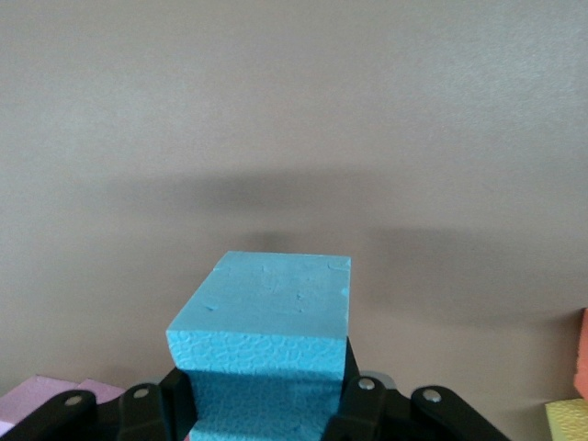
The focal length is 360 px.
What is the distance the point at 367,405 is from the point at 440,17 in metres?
0.228

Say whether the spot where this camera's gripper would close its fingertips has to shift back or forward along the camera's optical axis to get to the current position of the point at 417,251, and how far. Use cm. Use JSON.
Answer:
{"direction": "forward", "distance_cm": 9.5}

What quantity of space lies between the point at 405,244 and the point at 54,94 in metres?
0.313

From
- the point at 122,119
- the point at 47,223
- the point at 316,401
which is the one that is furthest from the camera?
the point at 47,223

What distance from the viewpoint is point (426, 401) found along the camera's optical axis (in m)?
0.102

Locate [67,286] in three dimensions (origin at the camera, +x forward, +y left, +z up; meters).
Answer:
(0.345, 0.224, -0.063)

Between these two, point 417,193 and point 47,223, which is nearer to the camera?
point 417,193

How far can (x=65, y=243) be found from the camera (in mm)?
333

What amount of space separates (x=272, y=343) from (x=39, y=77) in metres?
0.325

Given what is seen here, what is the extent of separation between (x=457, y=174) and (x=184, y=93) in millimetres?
209

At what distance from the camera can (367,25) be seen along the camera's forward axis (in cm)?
23.2

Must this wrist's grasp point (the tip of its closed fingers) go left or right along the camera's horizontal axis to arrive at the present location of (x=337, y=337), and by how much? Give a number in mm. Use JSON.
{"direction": "right", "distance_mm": 23}

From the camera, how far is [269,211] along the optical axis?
278 mm

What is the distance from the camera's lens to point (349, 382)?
11.5 cm

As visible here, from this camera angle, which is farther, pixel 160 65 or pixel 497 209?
pixel 160 65

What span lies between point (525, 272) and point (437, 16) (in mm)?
180

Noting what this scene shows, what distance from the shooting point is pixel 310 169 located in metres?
0.263

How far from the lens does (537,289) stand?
246 mm

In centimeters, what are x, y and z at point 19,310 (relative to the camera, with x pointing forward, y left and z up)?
(36.9, 28.9, -9.2)

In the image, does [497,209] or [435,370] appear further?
[435,370]

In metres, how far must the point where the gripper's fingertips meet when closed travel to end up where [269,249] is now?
0.129

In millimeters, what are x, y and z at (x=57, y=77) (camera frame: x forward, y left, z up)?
(294, 199, 121)

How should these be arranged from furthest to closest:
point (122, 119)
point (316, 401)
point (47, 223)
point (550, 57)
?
point (47, 223) → point (122, 119) → point (550, 57) → point (316, 401)

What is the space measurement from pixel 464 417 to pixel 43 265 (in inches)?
15.21

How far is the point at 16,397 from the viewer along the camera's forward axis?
1.152ft

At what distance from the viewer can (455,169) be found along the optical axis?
240mm

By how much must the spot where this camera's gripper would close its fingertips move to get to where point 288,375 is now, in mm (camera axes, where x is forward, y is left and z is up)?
(-52, -9, 11)
